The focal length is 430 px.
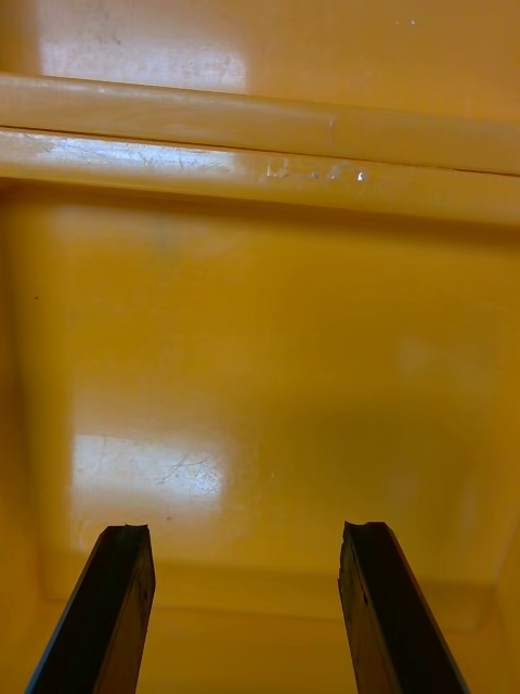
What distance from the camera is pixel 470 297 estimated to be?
0.702ft

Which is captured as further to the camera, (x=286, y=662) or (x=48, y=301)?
(x=286, y=662)

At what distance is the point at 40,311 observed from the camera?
8.66 inches

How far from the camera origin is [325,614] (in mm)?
288

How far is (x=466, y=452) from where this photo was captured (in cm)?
24.4

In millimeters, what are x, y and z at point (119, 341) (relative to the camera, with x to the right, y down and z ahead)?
(-68, 2, 224)

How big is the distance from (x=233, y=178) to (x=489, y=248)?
14.0 cm

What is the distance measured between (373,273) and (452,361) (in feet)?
0.217

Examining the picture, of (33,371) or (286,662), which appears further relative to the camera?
(286,662)

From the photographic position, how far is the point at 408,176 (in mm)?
137

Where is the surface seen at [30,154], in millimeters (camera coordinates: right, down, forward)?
(-71, -59, 136)

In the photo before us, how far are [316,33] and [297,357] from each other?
147 mm

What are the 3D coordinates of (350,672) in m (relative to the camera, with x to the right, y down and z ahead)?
(0.066, 0.220, 0.275)

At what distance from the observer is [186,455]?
24.7cm

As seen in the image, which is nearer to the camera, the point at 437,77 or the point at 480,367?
the point at 437,77

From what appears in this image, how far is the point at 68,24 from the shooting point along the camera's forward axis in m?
0.178

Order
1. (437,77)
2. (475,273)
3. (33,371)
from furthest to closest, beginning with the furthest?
(33,371) → (475,273) → (437,77)

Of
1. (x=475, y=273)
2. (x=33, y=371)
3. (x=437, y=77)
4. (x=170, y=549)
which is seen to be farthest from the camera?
(x=170, y=549)

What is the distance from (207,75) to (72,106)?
7.7cm

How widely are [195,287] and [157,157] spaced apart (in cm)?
8.5

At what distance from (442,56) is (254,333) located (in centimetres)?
14.9

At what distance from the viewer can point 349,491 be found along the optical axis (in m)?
0.254

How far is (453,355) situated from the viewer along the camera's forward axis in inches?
8.84
